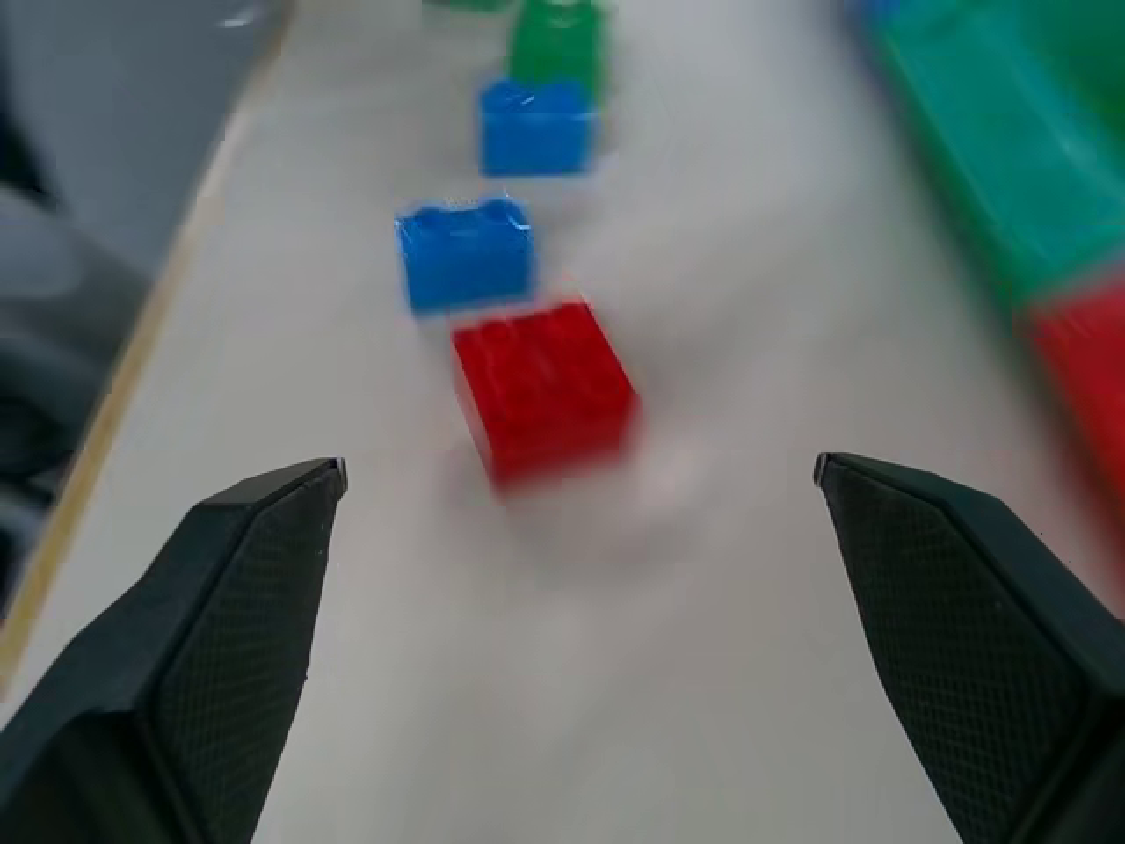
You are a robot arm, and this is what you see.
With +z pointing forward from the camera, does the green block near [556, 34] have the greater z coordinate compared with the red block near [549, 400]?
=> yes
With y measured upward from the image's bottom edge, is the y of the red block near [549, 400] less than the y of the green block near [556, 34]?
=> yes
